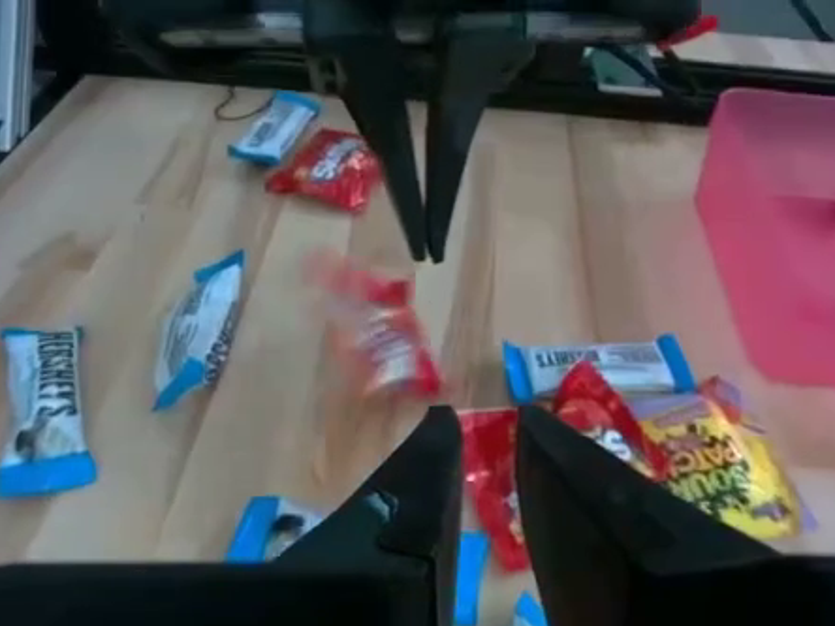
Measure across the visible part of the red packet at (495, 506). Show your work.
Real size ≈ 6.7 cm
Edge pixels: (487, 411), (500, 564)
Apparent size = √((500 − 487)² + (564 − 411)²) = 154 px
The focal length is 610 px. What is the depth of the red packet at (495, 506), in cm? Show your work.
Distance = focal length × real size ÷ apparent size = 610 × 6.7 ÷ 154 = 26.5 cm
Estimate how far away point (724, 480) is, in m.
0.250
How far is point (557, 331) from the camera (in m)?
0.321
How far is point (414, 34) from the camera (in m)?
0.207
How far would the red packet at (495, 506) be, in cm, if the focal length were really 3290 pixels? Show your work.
Distance = focal length × real size ÷ apparent size = 3290 × 6.7 ÷ 154 = 143.1 cm
